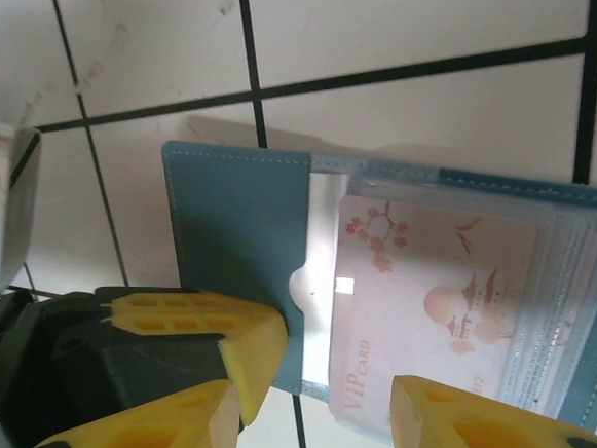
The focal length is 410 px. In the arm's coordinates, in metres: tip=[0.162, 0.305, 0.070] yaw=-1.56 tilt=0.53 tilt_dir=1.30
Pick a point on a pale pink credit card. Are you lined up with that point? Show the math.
Pale pink credit card: pixel (434, 308)
Going straight down, the gripper lands at: (383, 315)
Offset right in the picture ≈ 0.015 m
Offset up in the picture ≈ 0.005 m
Picture right, in the arm's axes = (cos(yaw), sin(yaw)) = (cos(-1.56), sin(-1.56)) = (0.011, -1.000)
Picture up, in the arm's axes = (-sin(yaw), cos(yaw)) = (1.000, 0.011)
Move = offset right × picture right + offset up × picture up = 0.015 × (0.011, -1.000) + 0.005 × (1.000, 0.011) = (0.005, -0.015) m
New position = tip + move = (0.162, 0.305) + (0.005, -0.015) = (0.167, 0.290) m
Length of the move = √(0.005² + (-0.015)²) = 0.016 m
Lined up (within 0.02 m)? 0.016 < 0.02, so yes
